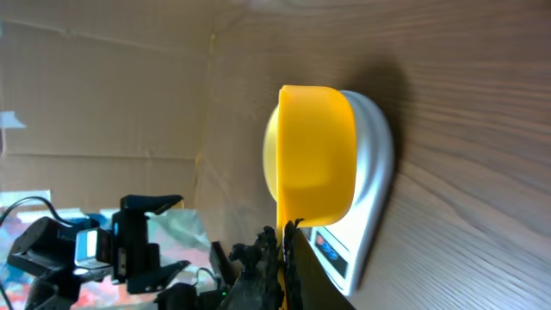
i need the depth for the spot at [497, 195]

About 20.1 centimeters from the camera.

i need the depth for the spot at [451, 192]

About 23.0 centimeters from the camera.

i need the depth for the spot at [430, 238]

About 24.4 centimeters from the camera.

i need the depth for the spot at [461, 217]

About 22.3 centimeters from the camera.

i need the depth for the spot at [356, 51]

About 33.7 centimeters from the camera.

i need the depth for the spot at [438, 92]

About 24.4 centimeters from the camera.

